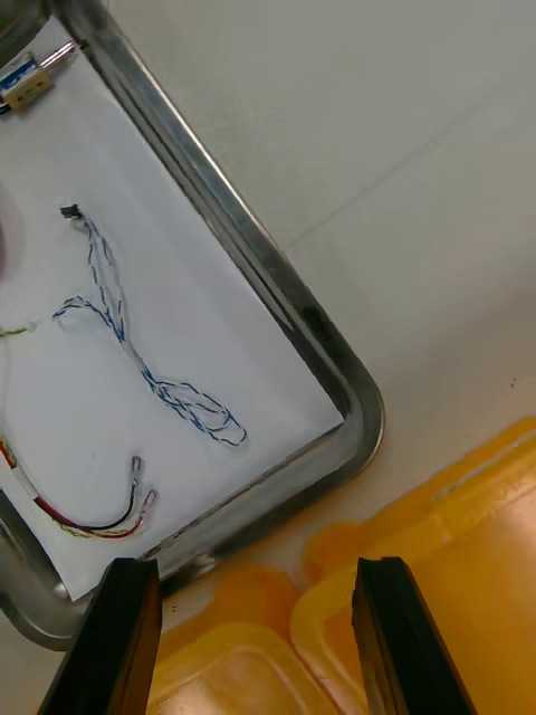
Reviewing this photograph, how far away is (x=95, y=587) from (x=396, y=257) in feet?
0.92

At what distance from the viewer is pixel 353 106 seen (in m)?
0.25

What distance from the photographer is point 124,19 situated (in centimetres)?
25.6

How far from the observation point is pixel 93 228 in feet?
0.87

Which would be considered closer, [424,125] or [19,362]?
[424,125]

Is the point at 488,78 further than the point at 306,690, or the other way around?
the point at 488,78

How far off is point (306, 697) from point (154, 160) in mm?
297

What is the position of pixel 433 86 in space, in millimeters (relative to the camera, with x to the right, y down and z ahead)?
(98, -150, 242)

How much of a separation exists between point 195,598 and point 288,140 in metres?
0.29

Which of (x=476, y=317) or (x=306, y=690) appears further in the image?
(x=476, y=317)

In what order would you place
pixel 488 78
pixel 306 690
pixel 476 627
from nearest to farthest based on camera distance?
1. pixel 306 690
2. pixel 488 78
3. pixel 476 627

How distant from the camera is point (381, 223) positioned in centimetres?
25.2

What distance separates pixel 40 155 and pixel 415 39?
0.23m

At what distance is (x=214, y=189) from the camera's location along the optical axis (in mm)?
258

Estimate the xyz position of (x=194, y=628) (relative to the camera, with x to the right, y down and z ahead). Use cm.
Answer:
(-3.4, 14.6, 23.5)

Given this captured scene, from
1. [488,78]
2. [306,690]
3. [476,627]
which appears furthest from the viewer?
[476,627]

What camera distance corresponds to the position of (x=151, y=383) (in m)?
0.27

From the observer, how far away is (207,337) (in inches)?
10.43

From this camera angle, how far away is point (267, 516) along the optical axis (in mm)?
240

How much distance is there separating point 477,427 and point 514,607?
0.364 ft

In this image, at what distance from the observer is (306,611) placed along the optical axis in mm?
206

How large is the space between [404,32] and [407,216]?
0.328 ft

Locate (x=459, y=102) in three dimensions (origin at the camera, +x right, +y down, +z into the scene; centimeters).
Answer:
(11.2, -14.1, 24.2)
